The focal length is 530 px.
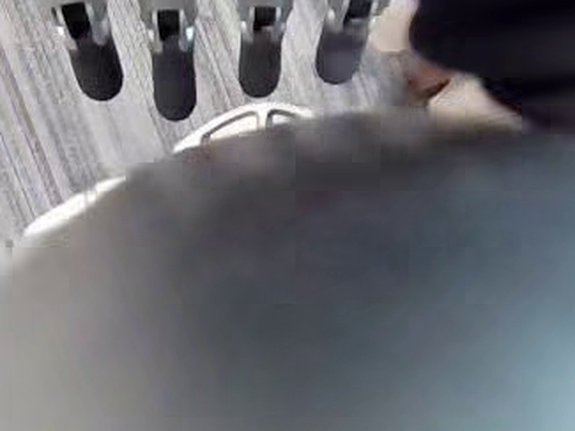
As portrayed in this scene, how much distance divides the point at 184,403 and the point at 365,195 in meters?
0.045

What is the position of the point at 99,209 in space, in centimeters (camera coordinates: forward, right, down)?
(10.1, -3.7, -0.1)

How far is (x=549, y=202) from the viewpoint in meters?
0.086

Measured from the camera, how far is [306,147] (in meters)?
0.113

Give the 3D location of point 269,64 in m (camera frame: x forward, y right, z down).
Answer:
(0.190, -0.006, -0.054)

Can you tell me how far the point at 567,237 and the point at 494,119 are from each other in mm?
21

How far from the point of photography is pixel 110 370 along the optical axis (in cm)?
6.8

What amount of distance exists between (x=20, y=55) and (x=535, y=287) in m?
0.630

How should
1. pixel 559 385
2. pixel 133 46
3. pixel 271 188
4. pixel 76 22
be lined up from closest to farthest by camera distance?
1. pixel 559 385
2. pixel 271 188
3. pixel 76 22
4. pixel 133 46

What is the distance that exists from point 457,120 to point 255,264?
55 millimetres

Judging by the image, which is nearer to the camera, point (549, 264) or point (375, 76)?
point (549, 264)

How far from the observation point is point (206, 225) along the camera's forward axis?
9.1cm

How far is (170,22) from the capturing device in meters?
0.161

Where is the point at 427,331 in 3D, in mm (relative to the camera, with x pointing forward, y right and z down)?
(70, 16, 14)

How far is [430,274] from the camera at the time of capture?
0.248ft

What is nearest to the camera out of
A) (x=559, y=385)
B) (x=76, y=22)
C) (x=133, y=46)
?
(x=559, y=385)

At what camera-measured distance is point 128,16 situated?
581 mm

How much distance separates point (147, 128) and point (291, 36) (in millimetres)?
195

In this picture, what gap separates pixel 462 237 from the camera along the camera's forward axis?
78 mm

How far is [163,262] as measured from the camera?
83 mm

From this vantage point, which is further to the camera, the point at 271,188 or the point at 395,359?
the point at 271,188

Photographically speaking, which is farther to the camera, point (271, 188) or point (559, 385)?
point (271, 188)
